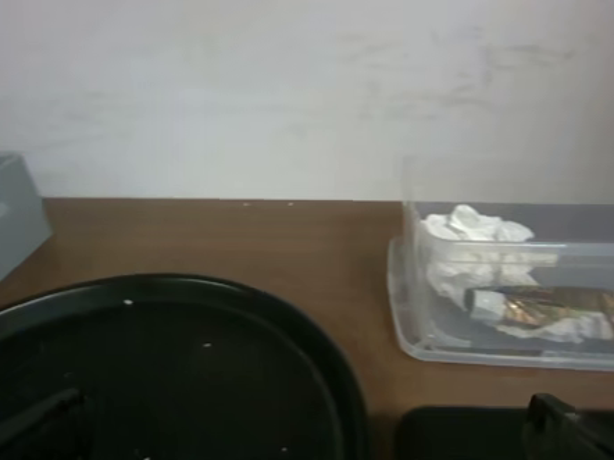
fingertips to the shallow black tray near column 152, row 387 under 180 mm? Answer: nope
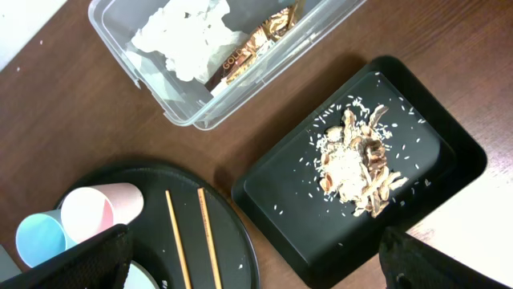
fingertips to the pink cup near column 102, row 205 under 200 mm? Answer: nope
